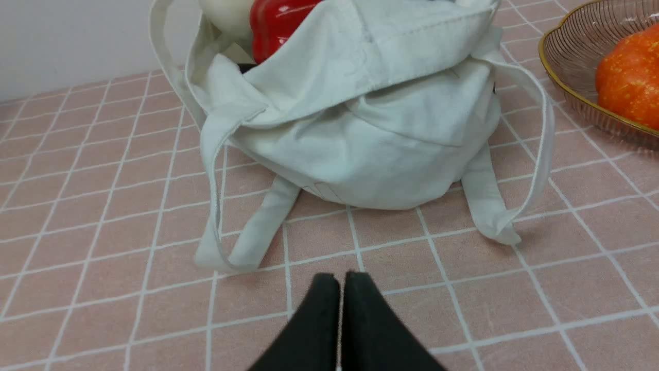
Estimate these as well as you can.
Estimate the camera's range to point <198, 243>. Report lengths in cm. 31.9 cm
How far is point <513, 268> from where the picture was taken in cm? 27.8 cm
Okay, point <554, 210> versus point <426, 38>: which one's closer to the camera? Point <426, 38>
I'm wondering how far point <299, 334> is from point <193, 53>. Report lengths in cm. 26.2 cm
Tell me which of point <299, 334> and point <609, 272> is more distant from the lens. Point <609, 272>
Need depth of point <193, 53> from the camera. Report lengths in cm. 30.4 cm
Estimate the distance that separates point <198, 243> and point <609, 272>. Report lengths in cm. 25.6 cm
